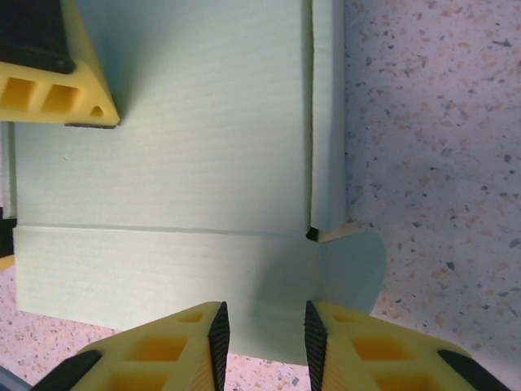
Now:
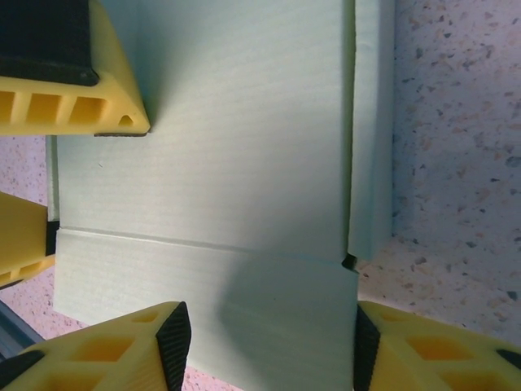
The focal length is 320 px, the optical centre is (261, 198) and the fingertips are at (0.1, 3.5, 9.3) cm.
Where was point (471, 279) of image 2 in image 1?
[418, 255]
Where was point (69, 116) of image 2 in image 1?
[42, 104]
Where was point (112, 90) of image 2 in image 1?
[86, 80]
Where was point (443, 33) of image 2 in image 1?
[387, 45]
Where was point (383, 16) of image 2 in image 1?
[335, 26]
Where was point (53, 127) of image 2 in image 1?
[25, 114]
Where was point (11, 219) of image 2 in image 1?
out of view
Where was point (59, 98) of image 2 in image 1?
[33, 85]
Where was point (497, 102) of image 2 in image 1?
[432, 103]
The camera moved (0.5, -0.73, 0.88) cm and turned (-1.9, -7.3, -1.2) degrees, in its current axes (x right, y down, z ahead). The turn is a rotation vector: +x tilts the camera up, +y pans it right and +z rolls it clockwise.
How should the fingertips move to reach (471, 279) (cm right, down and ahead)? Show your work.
In image 1: (418, 255)
Lens distortion: small
With the camera's turn undone = (418, 255) rotated by (1.9, 7.3, 1.2) degrees = (470, 252)
Disparity in y = 252 - 279 = -27 px
Pixels from centre = 252 - 198 = 54 px
Depth = (focal length × move down - pixels from centre × move ahead) / disparity = (320 × (-0.73) - 54 × 0.88) / (-27) = (-233.6 - 47.52) / (-27) = -281.12 / (-27) = 10.4 cm
Right of the camera = (x - centre x) × depth / focal length = (471 - 261) × 10.4 / 320 = 6.8 cm
Down from the camera = (y - centre y) × depth / focal length = (279 - 198) × 10.4 / 320 = 2.6 cm
From the fingertips = (right, down, depth) - fingertips = (6.8, 2.6, 10.4) - (0.1, 3.5, 9.3) = (6.7, -0.9, 1.1) cm
Would the fingertips close on that exact spot? no
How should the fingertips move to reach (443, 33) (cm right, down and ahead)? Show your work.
In image 1: (387, 45)
Lens distortion: small
With the camera's turn undone = (387, 45) rotated by (1.9, 7.3, 1.2) degrees = (443, 25)
Disparity in y = 25 - 33 = -8 px, too small to triangulate
Estimated depth ≈ 10.0 cm
Right of the camera = (x - centre x) × depth / focal length = (443 - 261) × 10.0 / 320 = 5.7 cm
Down from the camera = (y - centre y) × depth / focal length = (33 - 198) × 10.0 / 320 = -5.2 cm
From the fingertips = (right, down, depth) - fingertips = (5.7, -5.2, 10.0) - (0.1, 3.5, 9.3) = (5.6, -8.7, 0.7) cm
Would the fingertips close on that exact spot? no
